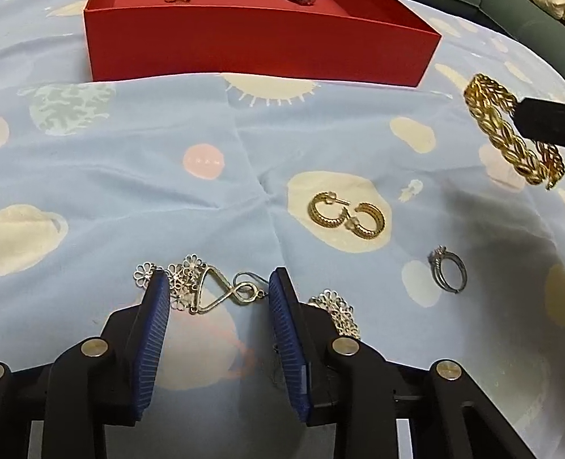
<question>Which is farther from the spot the photo was taken from, pixel (306, 369) or the worktop at (104, 165)? Tell me briefly.</question>
<answer>the worktop at (104, 165)</answer>
<question>From this vantage point, how far off is pixel (421, 438) in centimetres? Tell me briefly.</question>
<answer>Roughly 6.7 centimetres from the viewpoint.</answer>
<question>What's the additional depth of pixel (205, 43) compared with pixel (466, 307) in centimetres? Tell me briefly.</question>
<answer>2.6 centimetres behind.</answer>
<question>What is the direct line distance between the worktop at (104, 165) and pixel (466, 307) in centimetres? Tell me briefly.</question>
<answer>Around 18.3 centimetres, point to point.</answer>
<question>What distance is pixel (296, 173) from the camera at in centimetres? Tell me briefly.</question>
<answer>It's about 16.9 centimetres away.</answer>
<question>Measure the straight-line distance from pixel (506, 190) to pixel (205, 43). [centimetres] Tell me briefly.</question>
<answer>It comes to 21.5 centimetres.</answer>
<question>How far does the camera sit from pixel (122, 290) in centimetres? Tell me briefly.</question>
<answer>It's roughly 11.8 centimetres from the lens.</answer>
<question>Range to pixel (506, 190) in centimetres? Tell me briefly.</question>
<answer>20.6 centimetres from the camera.</answer>
